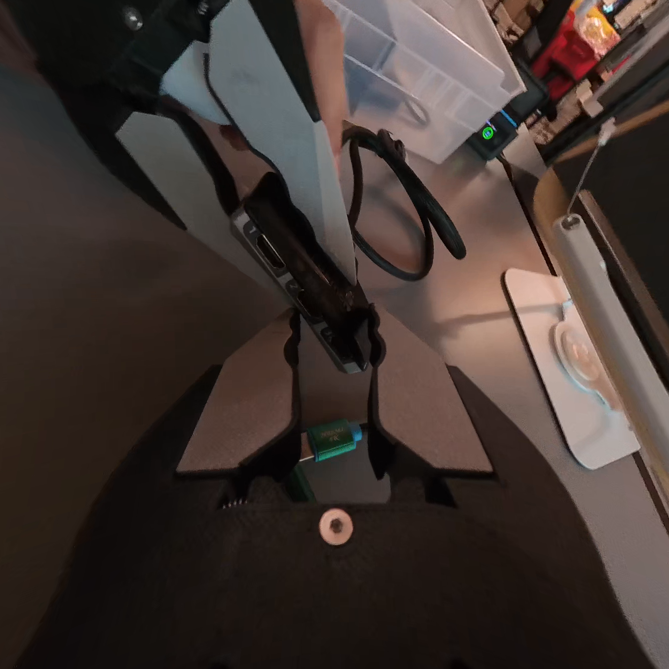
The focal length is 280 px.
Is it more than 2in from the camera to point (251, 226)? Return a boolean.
True

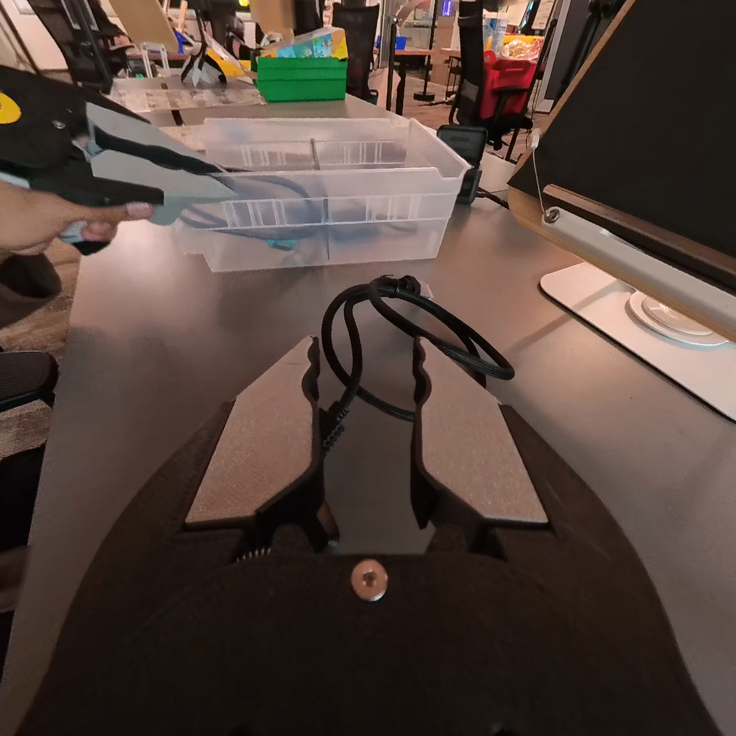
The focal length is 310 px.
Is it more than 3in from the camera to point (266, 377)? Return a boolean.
True

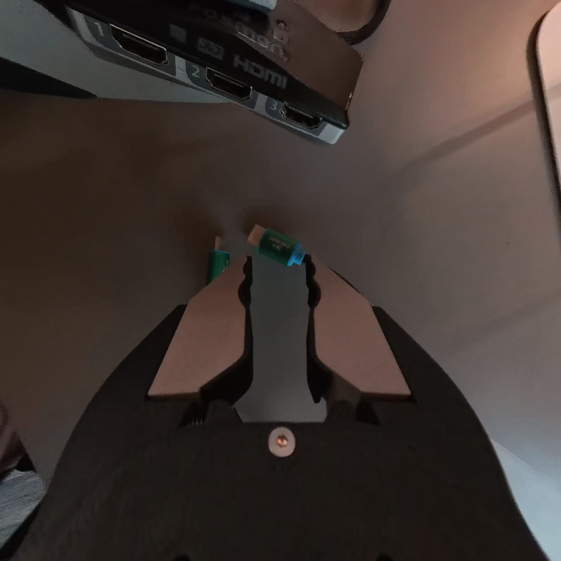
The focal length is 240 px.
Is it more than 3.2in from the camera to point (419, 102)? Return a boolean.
True

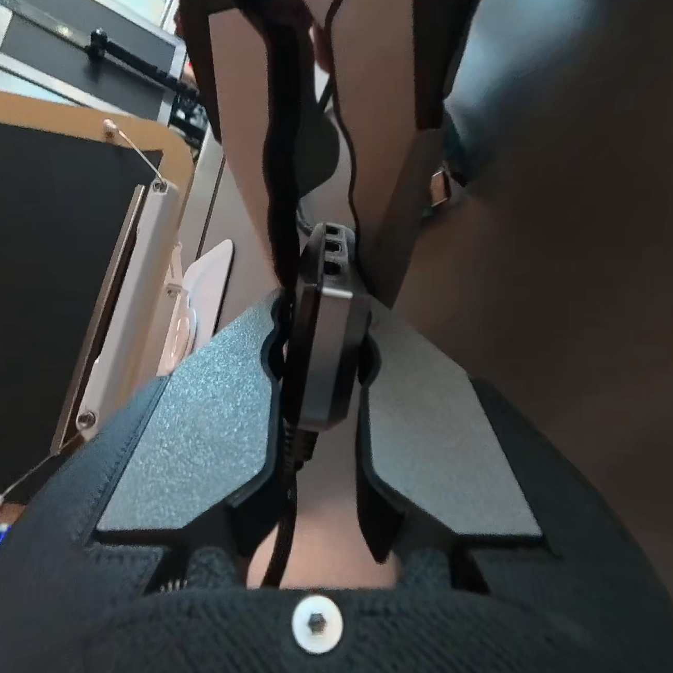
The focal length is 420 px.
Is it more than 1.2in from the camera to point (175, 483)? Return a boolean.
True

